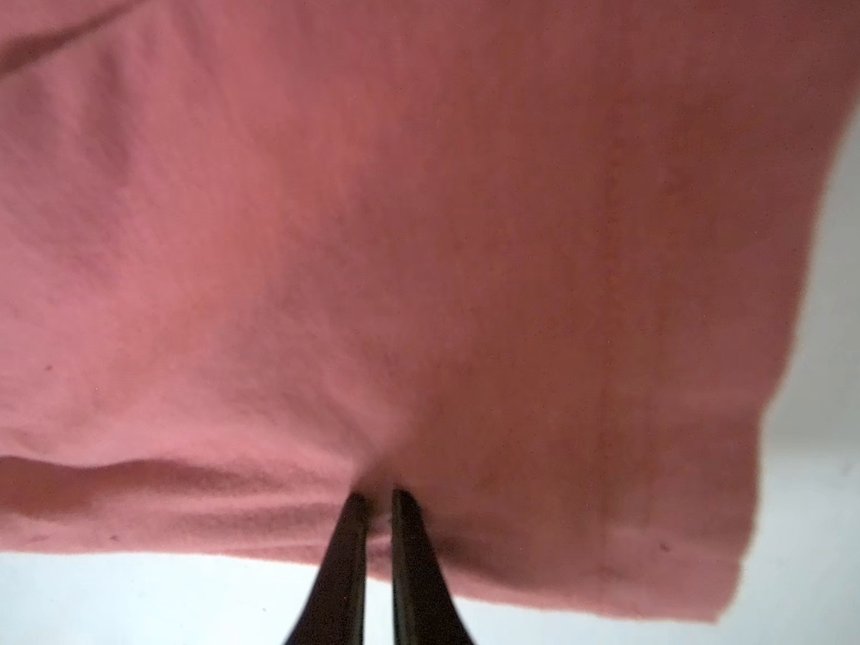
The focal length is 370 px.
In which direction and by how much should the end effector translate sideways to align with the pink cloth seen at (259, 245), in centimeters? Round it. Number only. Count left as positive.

2

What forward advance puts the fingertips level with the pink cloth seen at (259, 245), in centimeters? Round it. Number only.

1

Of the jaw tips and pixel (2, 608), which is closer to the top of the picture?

the jaw tips

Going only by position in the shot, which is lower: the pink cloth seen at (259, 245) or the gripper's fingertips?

the gripper's fingertips

